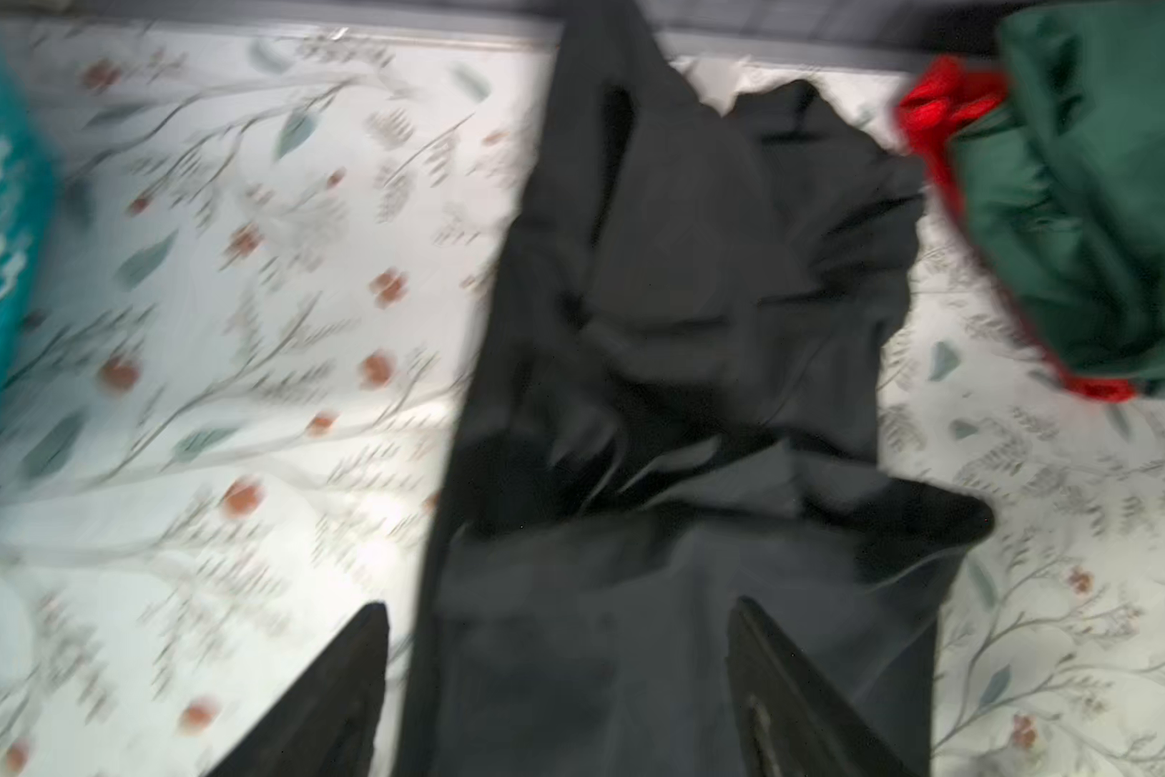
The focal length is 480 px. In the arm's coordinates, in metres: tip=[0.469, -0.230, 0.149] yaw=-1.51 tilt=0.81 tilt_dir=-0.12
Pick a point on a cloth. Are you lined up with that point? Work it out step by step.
Cloth: at (1096, 169)
Where the gripper would land if lowered straight down: (507, 585)
Error right in the image ≈ 0.317 m
Error up in the image ≈ 0.189 m
Image right, in the arm's axes = (cos(yaw), sin(yaw)) = (cos(-1.51), sin(-1.51)) = (0.061, -0.998)
Image up, in the arm's axes = (-sin(yaw), cos(yaw)) = (0.998, 0.061)
Move = error right × image right + error up × image up = 0.317 × (0.061, -0.998) + 0.189 × (0.998, 0.061) = (0.208, -0.305) m
Goal = tip + move = (0.469, -0.230) + (0.208, -0.305) = (0.677, -0.535) m
Distance to move = √(0.208² + (-0.305)²) = 0.369 m
Lined up (within 0.02 m)? 0.369 ≥ 0.02, so no
